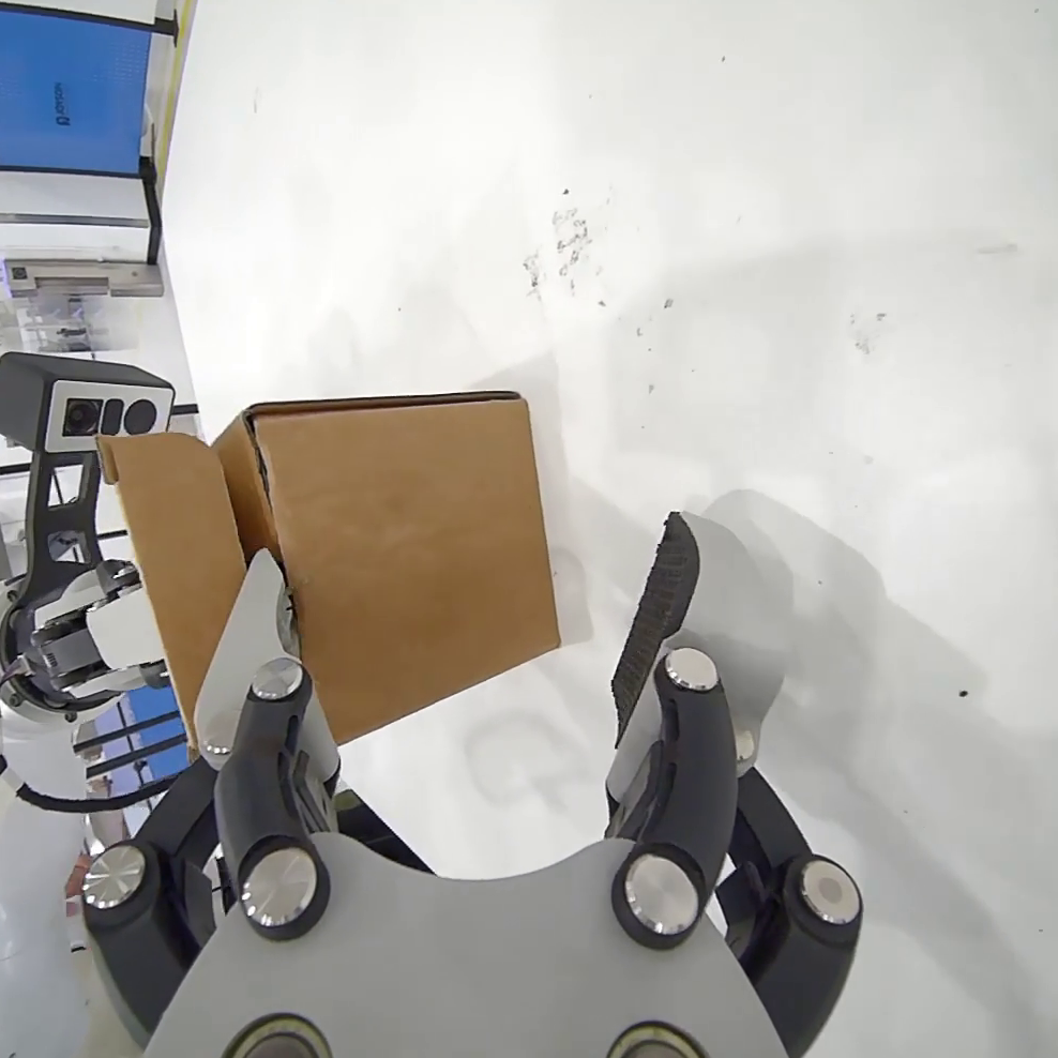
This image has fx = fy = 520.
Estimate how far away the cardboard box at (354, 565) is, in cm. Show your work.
True span ≈ 10.6 cm
Endpoints: (149, 594), (546, 539)
Span in the image = sqrt((546 - 149)^2 + (594 - 539)^2) = 401 px
Depth = focal length * true span / span in the image = 520 * 10.6 / 401 = 13.7 cm
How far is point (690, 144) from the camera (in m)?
0.10
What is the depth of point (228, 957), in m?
0.05
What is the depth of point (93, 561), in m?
0.25
